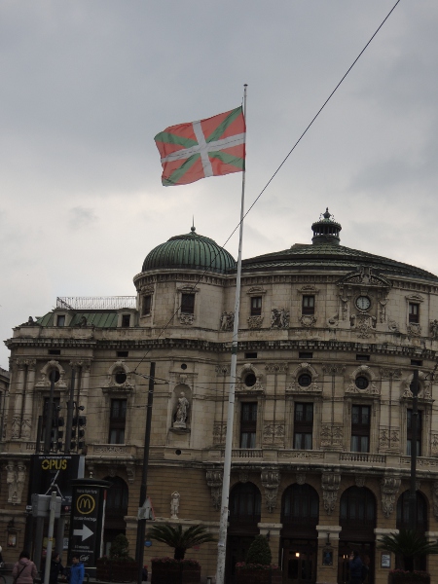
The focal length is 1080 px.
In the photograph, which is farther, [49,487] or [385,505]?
[385,505]

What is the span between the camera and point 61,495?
1693 inches

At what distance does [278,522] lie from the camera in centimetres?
7450

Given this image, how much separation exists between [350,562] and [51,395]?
31220mm

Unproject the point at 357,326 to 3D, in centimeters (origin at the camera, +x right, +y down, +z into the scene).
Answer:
(1006, 251, 7819)

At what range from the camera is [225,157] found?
49500 millimetres

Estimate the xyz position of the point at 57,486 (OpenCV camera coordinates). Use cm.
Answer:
(-641, 773, 4288)

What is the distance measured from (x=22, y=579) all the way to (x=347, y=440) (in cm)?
4494

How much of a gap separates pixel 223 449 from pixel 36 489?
34432mm

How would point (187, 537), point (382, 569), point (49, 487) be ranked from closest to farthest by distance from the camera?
point (49, 487), point (187, 537), point (382, 569)

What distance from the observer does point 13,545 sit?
7919cm

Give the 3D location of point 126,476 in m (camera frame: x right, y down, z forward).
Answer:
(-6.73, 13.36, 78.06)

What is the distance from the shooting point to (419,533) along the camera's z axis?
181ft

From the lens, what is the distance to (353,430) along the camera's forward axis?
3009 inches

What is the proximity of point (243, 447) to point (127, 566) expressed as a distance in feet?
64.8

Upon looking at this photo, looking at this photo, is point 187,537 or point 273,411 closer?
point 187,537

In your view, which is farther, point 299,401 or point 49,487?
point 299,401

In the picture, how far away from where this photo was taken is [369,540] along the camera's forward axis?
74.1 m

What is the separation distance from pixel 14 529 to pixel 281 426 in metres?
21.4

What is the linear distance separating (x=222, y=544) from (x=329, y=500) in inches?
1058

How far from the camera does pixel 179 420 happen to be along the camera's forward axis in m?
77.5

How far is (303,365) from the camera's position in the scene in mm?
76812

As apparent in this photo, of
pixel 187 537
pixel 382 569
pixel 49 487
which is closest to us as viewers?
pixel 49 487
